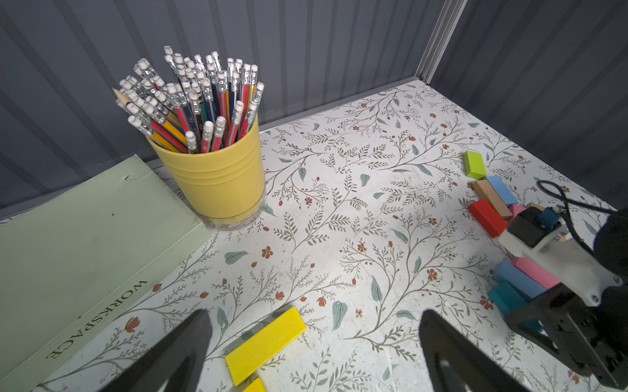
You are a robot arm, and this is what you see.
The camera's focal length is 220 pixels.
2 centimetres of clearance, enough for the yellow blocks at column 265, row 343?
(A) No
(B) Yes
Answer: A
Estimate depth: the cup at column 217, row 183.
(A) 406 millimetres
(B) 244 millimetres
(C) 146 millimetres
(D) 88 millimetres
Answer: B
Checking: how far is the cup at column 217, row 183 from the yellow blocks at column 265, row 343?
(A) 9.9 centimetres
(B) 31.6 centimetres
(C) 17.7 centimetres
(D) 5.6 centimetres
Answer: C
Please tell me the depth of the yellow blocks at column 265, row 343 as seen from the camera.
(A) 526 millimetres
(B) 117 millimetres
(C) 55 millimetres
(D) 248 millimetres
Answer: D
